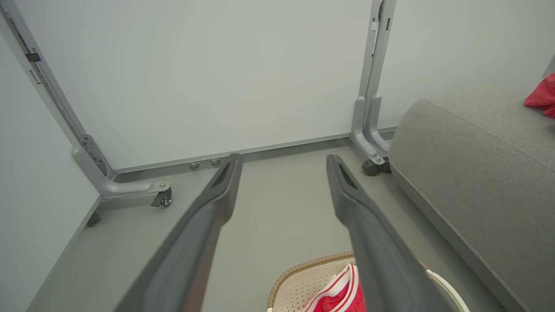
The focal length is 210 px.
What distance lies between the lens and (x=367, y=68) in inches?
29.82

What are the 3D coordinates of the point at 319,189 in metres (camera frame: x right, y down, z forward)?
(0.144, 0.142, 0.748)

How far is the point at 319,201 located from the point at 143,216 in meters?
0.584

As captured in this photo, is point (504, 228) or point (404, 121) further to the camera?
point (404, 121)

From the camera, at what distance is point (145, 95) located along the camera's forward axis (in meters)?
0.645

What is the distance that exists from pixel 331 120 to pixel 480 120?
46.6cm

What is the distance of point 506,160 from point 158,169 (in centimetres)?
105.2

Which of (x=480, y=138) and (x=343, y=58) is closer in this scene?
(x=480, y=138)

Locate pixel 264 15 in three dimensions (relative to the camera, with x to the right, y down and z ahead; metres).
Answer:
(-0.039, -0.382, 0.599)

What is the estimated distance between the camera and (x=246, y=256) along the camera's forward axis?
568 millimetres

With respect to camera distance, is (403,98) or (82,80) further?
(403,98)

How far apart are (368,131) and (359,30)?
0.384 meters

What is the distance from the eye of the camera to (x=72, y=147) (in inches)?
22.22

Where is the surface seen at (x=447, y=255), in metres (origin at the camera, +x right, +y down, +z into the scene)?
(0.439, 0.277, 0.534)

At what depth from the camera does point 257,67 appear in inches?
26.51

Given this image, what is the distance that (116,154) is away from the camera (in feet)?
2.386

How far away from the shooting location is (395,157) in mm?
641

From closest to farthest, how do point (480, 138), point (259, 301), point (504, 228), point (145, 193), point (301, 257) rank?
1. point (504, 228)
2. point (480, 138)
3. point (259, 301)
4. point (301, 257)
5. point (145, 193)

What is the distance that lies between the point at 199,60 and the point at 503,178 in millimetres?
760

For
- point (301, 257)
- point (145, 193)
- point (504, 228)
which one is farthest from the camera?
point (145, 193)

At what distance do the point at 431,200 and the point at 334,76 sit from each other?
48.3 cm

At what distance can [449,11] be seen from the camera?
2.280ft

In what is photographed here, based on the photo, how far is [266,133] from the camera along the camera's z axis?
812 millimetres
